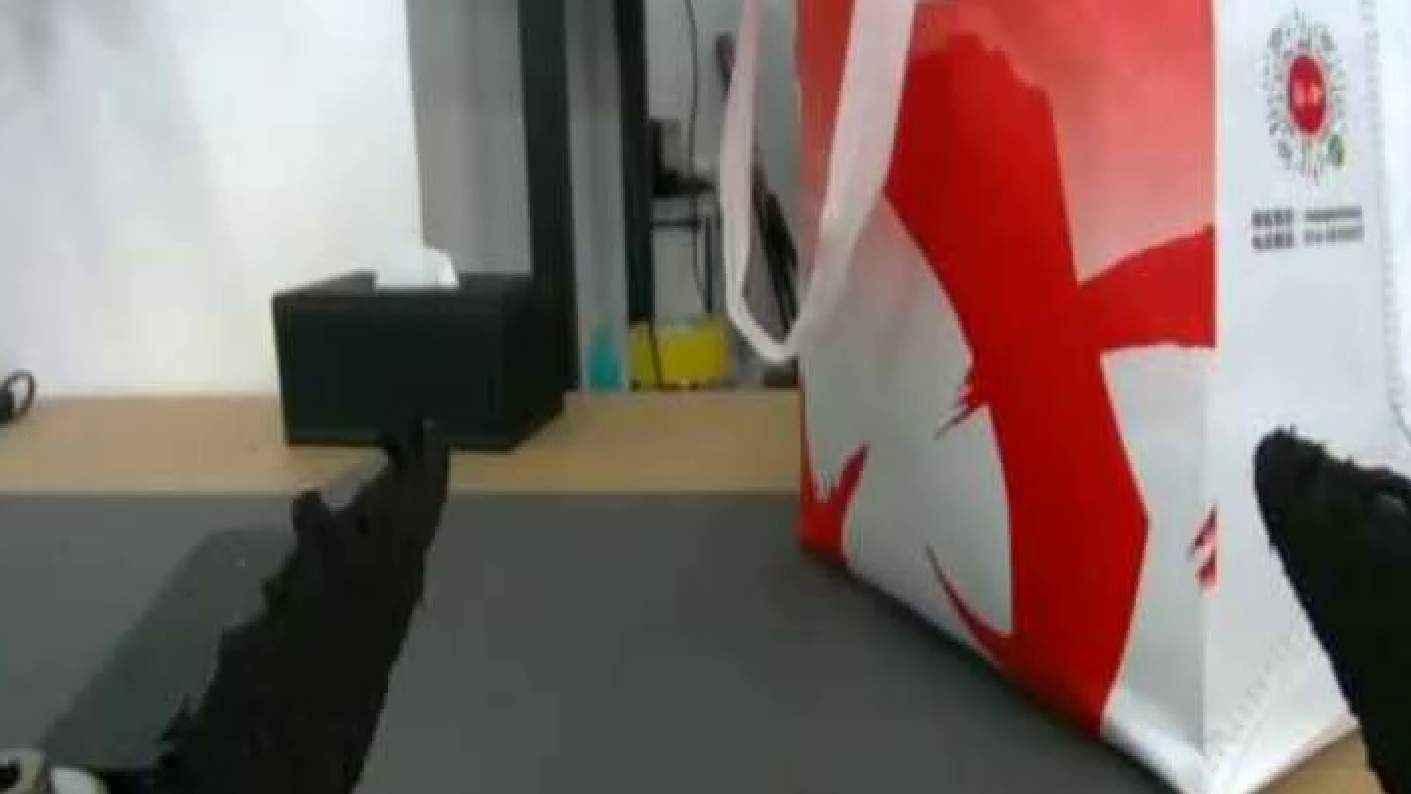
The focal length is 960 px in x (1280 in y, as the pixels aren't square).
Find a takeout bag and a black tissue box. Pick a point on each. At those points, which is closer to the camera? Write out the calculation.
Takeout bag: pixel (1174, 22), depth ≈ 32.1 cm
Black tissue box: pixel (375, 359), depth ≈ 75.6 cm
Depths: 32.1 < 75.6
Closer to the camera: takeout bag
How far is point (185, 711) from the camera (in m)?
0.075
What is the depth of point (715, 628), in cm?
49.6
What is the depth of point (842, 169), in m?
0.345
